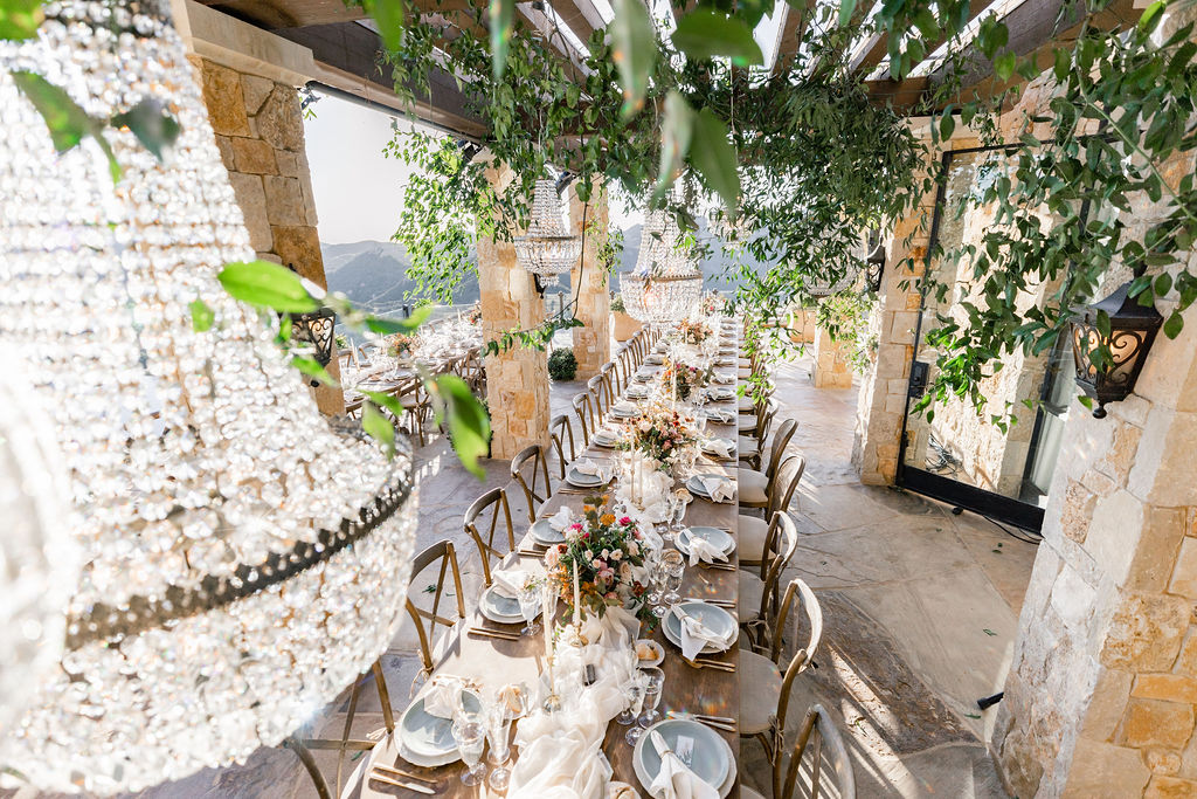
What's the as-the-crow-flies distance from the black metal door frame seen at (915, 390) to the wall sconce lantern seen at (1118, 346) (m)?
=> 2.63
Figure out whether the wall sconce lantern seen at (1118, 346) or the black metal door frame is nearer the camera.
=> wall sconce lantern
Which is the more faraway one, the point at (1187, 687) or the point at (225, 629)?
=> point at (1187, 687)
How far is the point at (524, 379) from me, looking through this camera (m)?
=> 5.13
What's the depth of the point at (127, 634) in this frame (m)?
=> 1.10
